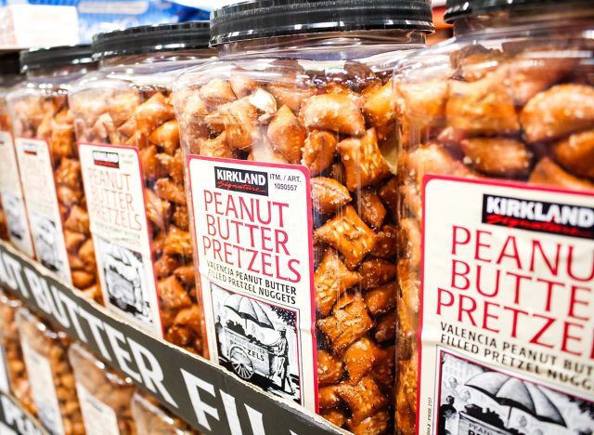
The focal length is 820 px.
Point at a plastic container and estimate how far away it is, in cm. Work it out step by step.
Position in the image: (140, 177)
Edges: (132, 30), (154, 334)
Apparent span = √((154 - 132)² + (334 - 30)²) = 305 px
True span ≈ 23.8 cm
Depth = focal length × true span / apparent span = 820 × 23.8 / 305 = 64.0 cm
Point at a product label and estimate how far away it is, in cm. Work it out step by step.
Position in the image: (257, 272)
Edges: (237, 161), (279, 395)
Apparent span = √((279 - 237)² + (395 - 161)²) = 238 px
True span ≈ 15.4 cm
Depth = focal length × true span / apparent span = 820 × 15.4 / 238 = 53.1 cm
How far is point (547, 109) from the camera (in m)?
0.390
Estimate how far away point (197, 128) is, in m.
0.546
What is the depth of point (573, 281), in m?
0.402
